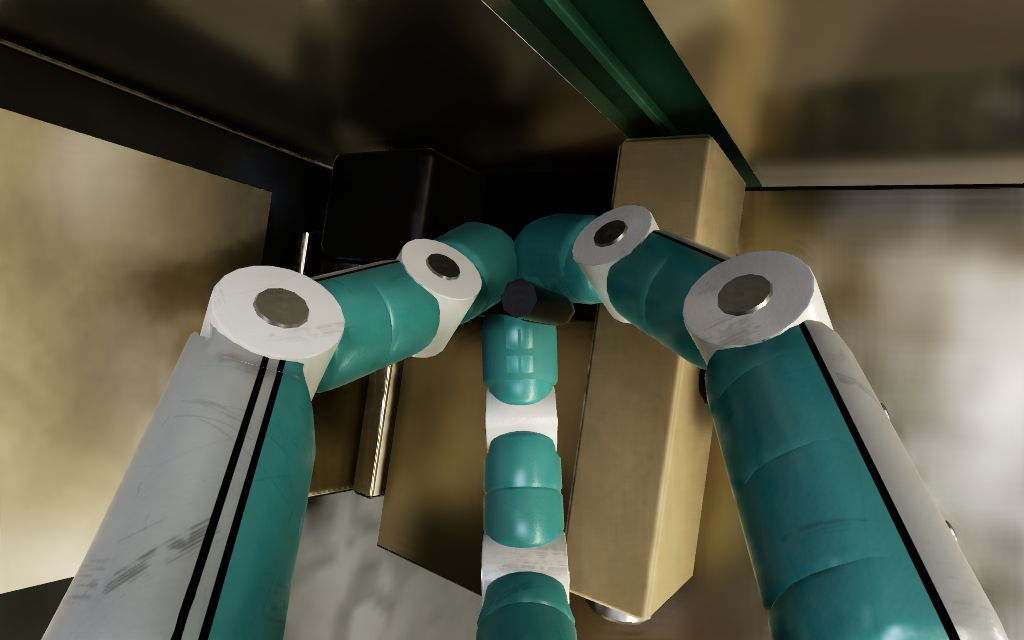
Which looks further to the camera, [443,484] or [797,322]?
[443,484]

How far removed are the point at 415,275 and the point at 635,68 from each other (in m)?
0.07

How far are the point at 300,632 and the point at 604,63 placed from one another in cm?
23.6

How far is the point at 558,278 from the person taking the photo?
0.12m

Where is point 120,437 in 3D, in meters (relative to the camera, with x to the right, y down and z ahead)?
(-0.114, 0.034, 0.173)

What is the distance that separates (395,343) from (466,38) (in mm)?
64

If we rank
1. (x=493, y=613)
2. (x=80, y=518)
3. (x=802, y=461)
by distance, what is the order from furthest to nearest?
(x=80, y=518)
(x=493, y=613)
(x=802, y=461)

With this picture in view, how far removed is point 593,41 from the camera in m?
0.12

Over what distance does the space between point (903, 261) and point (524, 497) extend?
0.371 ft

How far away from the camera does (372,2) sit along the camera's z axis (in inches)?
4.27

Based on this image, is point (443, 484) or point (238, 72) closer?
point (238, 72)

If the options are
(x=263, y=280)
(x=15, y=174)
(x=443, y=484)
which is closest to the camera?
(x=263, y=280)

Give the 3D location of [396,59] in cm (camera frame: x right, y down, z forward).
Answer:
(-2.6, -5.8, 13.1)

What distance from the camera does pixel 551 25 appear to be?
0.12 metres

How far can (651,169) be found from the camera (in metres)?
0.15

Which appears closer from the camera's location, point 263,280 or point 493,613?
point 263,280

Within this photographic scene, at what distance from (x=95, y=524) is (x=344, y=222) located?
114mm

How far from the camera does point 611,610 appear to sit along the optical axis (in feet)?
0.49

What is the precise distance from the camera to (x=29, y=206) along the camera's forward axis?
149 mm

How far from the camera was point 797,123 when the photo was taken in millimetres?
135

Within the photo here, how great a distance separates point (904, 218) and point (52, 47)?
0.735 ft

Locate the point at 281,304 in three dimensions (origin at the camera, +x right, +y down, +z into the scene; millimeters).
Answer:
(-31, -2, 81)

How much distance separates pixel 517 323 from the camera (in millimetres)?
136
